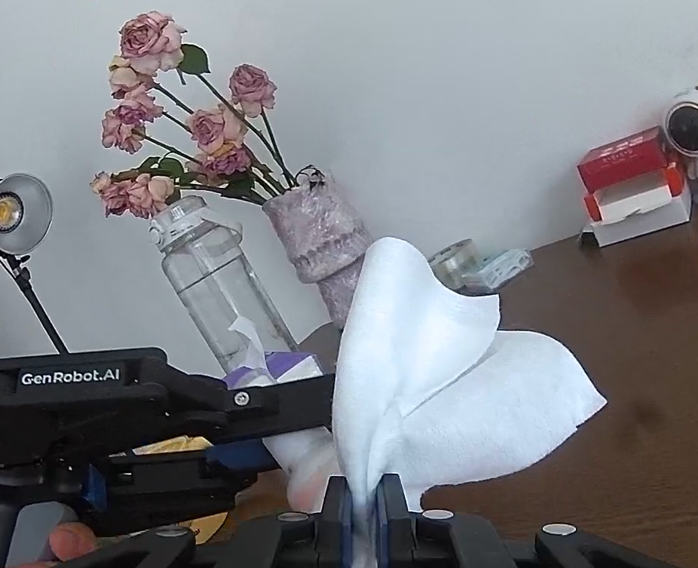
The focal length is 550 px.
I need to know: is the point at (225, 346) nearer the camera than the point at (311, 135) is? Answer: yes
I need to know: is the point at (26, 48) nearer the camera than the point at (342, 136) is? Answer: no
I need to know: is the point at (350, 265) nearer the camera than the point at (166, 22) is? Answer: no
